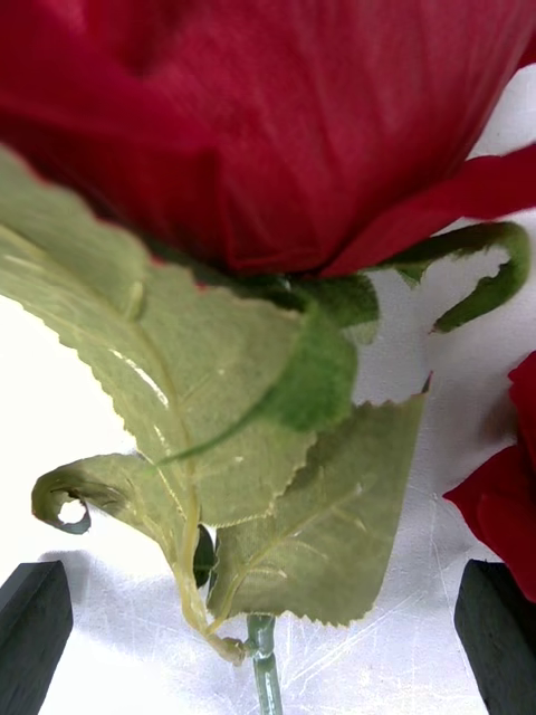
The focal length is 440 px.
What depth does the camera see pixel (405,365) at? (Unit: mm) Digits only.
=> 96
What depth does the camera see pixel (461,671) at? (Unit: mm) Digits only.
=> 121
What depth does the camera see pixel (18,469) at? (Unit: mm) Digits only.
=> 96
What depth does the camera see pixel (323,663) at? (Unit: mm) Digits only.
=> 117
What depth does the camera see pixel (49,590) at? (Unit: mm) Digits only.
=> 95
